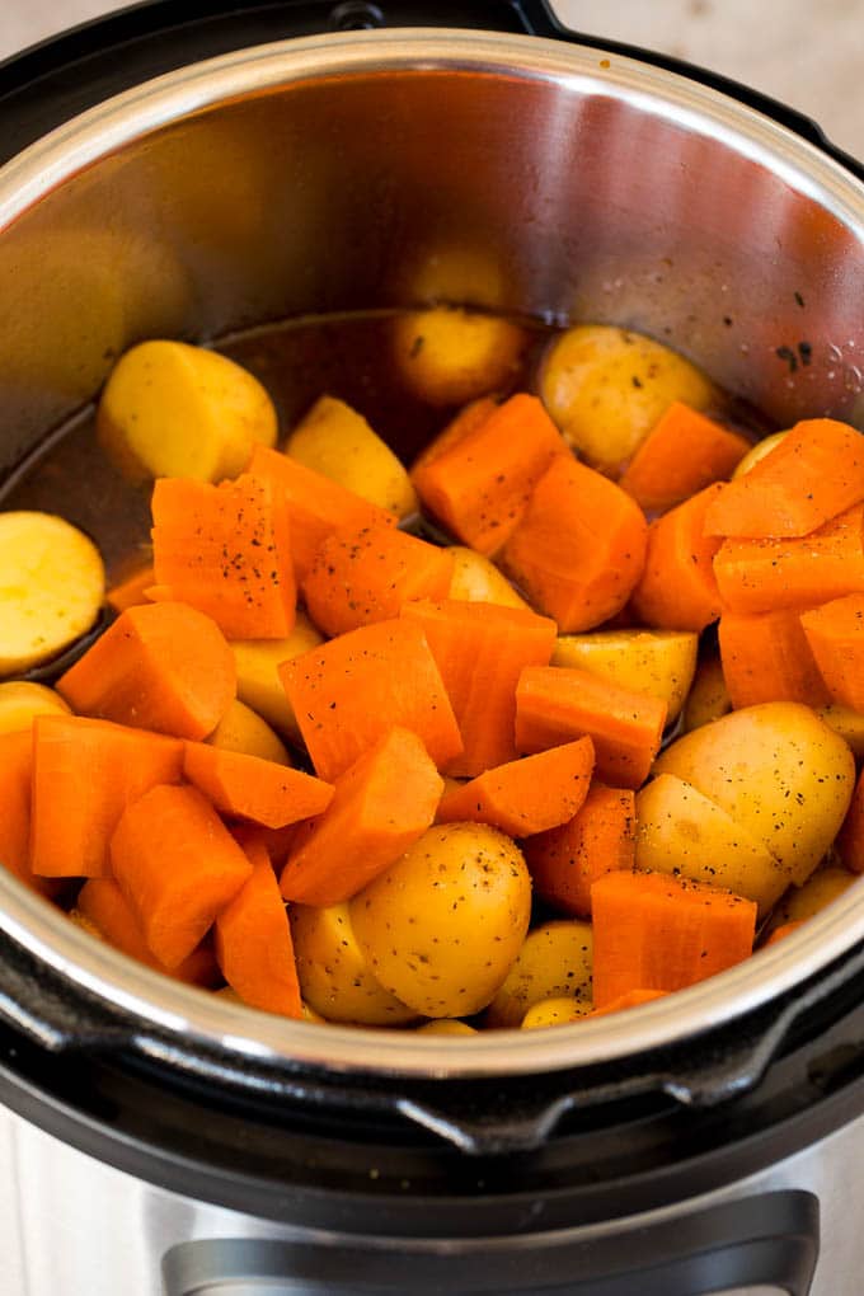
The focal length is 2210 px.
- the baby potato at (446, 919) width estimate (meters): 0.045
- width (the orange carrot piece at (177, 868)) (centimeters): 3.1
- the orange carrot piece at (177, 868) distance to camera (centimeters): 50.5
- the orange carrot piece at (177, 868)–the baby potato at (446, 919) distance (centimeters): 6.2
